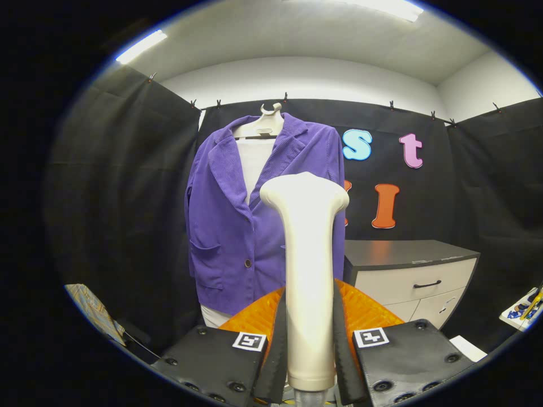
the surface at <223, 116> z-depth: 1.37 m
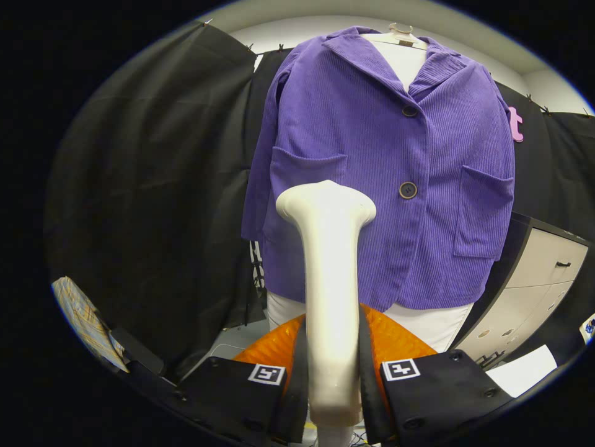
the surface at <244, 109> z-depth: 0.98 m
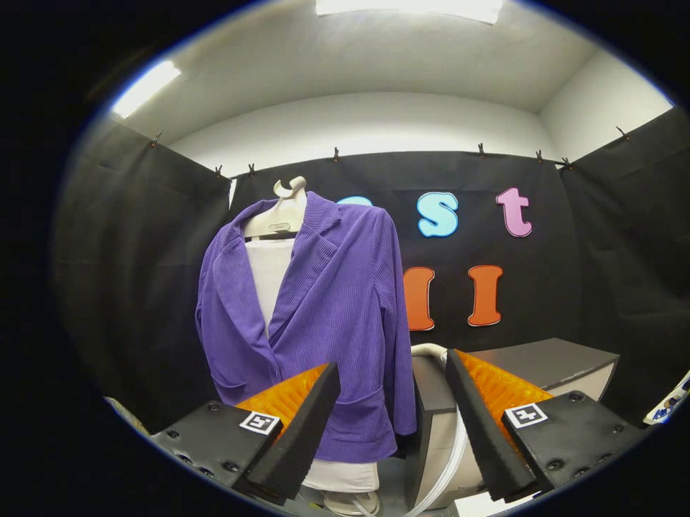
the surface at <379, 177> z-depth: 1.16 m
